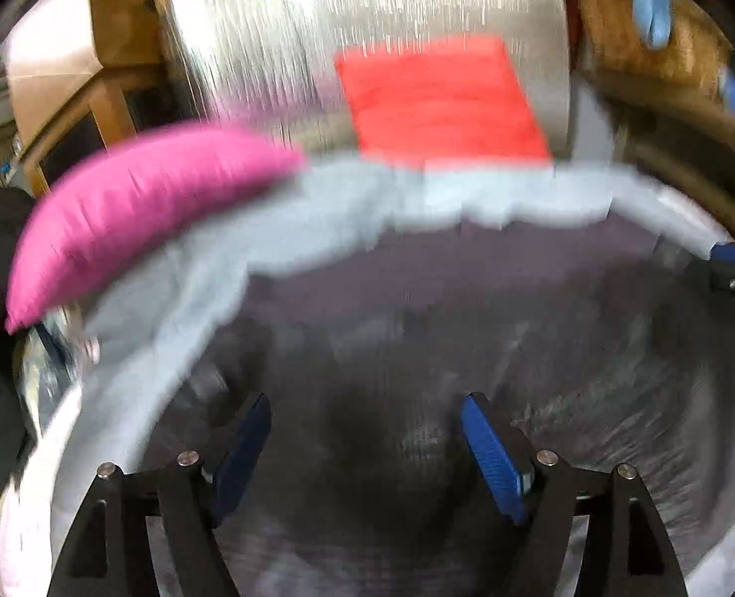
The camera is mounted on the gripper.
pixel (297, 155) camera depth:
27.3 cm
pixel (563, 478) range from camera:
5.7 cm
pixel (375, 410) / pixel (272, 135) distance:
69.2 cm
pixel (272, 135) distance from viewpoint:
62.4 cm
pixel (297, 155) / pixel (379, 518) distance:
29.6 cm
